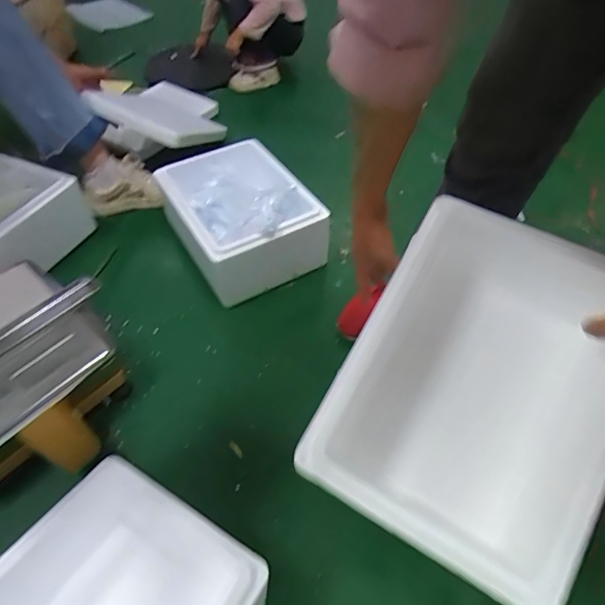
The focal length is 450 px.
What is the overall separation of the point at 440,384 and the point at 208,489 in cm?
39.0

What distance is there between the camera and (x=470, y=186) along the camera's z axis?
623 millimetres

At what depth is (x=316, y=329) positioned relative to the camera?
915mm

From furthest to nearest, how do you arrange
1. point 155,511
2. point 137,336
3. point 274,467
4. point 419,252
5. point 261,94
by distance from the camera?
point 261,94 > point 137,336 > point 274,467 > point 155,511 > point 419,252

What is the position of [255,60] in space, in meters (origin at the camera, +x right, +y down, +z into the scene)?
(-0.158, -0.810, 1.504)

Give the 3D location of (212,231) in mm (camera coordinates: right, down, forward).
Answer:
(-200, -158, 995)

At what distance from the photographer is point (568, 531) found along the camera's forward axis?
0.404 meters

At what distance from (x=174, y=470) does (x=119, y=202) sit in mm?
702

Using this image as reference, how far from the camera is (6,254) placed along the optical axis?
35.33 inches

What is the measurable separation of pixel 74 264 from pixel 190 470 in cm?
59.1

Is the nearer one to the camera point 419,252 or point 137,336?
point 419,252

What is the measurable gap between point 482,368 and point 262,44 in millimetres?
1388

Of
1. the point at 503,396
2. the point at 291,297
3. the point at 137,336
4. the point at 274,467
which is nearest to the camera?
the point at 503,396

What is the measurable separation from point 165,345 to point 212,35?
1.386 metres

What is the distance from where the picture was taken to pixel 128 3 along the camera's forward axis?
89.45 inches

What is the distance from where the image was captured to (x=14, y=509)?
67.9 cm

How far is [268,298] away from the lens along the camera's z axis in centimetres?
97.5

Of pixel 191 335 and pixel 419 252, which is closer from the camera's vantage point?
pixel 419 252

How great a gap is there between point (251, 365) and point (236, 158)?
496mm

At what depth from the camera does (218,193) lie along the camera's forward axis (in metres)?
1.005

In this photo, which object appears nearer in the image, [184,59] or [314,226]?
[314,226]

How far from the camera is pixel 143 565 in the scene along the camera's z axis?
2.007 feet

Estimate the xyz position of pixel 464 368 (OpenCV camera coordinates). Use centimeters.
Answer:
(21.0, 8.6, 58.3)
